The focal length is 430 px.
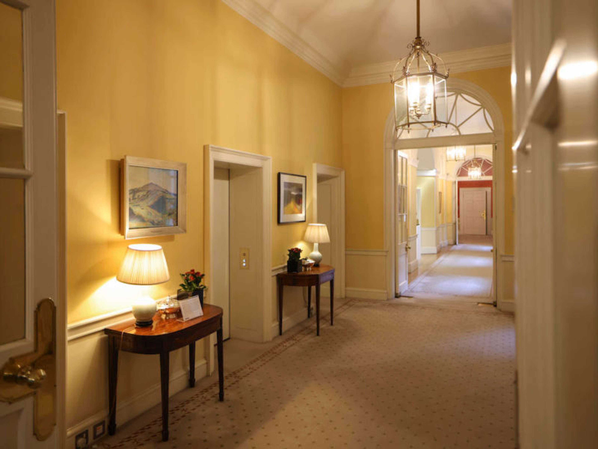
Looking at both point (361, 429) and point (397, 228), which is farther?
point (397, 228)

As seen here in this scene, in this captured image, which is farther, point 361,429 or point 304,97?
point 304,97

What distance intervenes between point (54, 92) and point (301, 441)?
2727 millimetres

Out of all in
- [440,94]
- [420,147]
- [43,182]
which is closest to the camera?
[43,182]

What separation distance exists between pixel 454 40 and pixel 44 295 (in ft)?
22.4

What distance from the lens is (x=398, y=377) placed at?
14.0 ft

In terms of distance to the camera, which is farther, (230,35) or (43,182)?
(230,35)

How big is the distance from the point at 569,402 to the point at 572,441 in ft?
0.14

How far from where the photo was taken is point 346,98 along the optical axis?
7797 millimetres

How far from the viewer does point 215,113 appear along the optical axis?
4.41 metres

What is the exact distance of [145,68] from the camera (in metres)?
3.56

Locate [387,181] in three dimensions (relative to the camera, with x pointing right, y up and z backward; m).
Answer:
(1.56, 0.75, -7.57)

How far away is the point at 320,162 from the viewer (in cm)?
694

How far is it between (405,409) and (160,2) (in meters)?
4.03

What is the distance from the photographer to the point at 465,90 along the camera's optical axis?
22.9ft

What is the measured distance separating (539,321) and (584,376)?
543 mm

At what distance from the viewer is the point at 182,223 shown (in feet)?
12.8

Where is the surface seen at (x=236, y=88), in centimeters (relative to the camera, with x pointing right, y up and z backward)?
(-69, 150, -476)

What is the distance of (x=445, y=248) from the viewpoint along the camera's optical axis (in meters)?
16.8

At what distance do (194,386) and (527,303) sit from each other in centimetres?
358

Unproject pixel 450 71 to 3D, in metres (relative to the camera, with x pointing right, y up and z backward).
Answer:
(2.47, 2.48, -7.04)

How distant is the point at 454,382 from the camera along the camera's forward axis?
4.16 meters

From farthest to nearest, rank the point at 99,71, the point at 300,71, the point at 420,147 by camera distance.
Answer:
the point at 420,147
the point at 300,71
the point at 99,71
